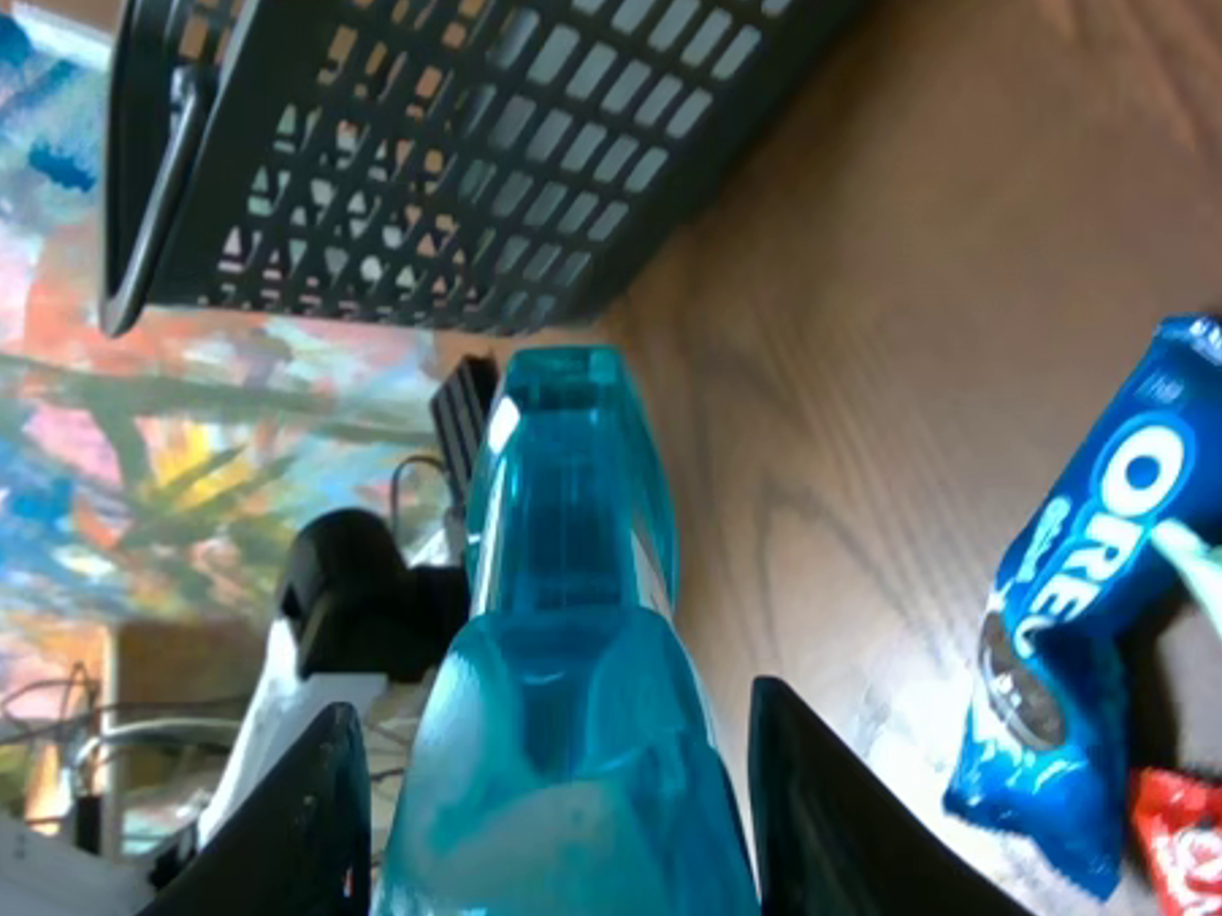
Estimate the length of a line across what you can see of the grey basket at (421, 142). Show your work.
Real size ≈ 37.9 cm
Edges: (109, 150), (738, 150)
Size in the image = 738 - 109 = 629 px
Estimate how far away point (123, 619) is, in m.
1.512
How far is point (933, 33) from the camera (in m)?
0.392
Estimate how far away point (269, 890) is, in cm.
6.3
